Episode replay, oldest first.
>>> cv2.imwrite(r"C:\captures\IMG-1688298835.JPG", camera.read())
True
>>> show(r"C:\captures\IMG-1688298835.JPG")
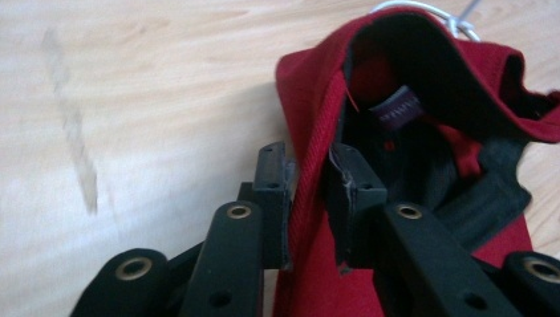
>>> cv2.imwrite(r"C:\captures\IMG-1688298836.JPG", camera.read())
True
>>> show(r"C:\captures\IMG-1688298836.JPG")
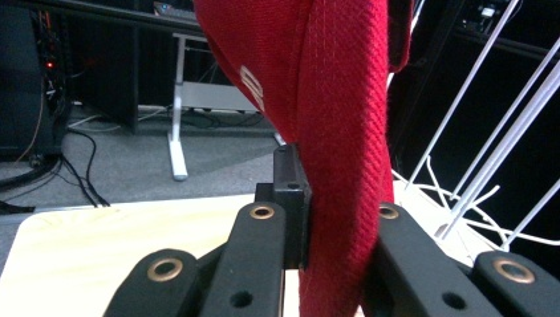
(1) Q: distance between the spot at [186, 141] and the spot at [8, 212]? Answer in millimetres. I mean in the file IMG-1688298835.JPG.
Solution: 96 mm
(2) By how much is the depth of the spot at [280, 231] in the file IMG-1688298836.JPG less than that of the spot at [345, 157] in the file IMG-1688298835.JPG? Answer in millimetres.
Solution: 27 mm
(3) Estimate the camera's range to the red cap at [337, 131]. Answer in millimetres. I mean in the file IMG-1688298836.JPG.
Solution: 72 mm
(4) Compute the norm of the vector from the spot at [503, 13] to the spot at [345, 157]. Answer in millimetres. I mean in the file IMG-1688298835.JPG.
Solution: 423 mm
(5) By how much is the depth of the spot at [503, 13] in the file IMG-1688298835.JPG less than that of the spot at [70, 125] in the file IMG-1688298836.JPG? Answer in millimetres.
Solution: 1276 mm
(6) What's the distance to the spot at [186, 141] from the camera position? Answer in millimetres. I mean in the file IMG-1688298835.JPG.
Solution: 187 mm
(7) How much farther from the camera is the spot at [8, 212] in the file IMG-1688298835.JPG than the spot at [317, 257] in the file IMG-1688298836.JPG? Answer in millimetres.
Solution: 63 mm
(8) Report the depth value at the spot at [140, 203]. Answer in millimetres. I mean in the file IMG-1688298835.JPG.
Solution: 162 mm
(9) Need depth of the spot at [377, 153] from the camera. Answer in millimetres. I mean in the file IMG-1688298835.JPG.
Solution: 214 mm
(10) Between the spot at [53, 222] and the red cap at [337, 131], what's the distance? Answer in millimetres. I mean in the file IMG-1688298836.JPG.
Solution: 473 mm
